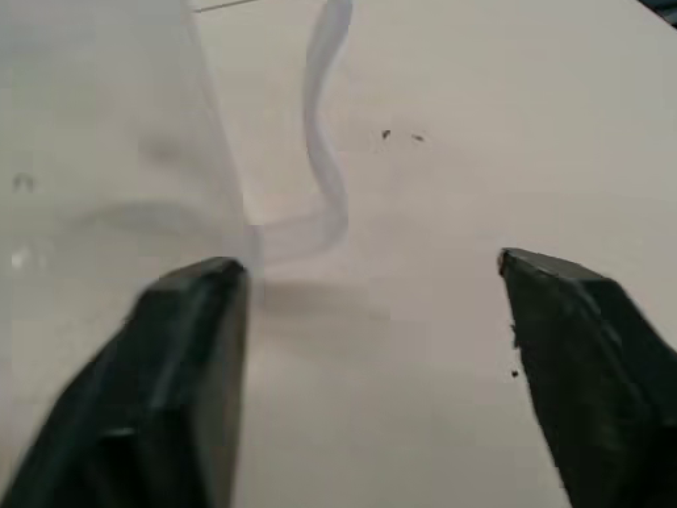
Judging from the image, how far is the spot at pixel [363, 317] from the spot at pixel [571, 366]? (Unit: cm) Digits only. 7.7
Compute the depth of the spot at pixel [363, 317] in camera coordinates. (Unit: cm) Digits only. 14.5
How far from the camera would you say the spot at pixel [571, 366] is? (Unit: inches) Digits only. 2.8
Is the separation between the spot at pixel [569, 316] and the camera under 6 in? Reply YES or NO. YES
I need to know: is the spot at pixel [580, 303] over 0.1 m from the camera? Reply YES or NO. NO
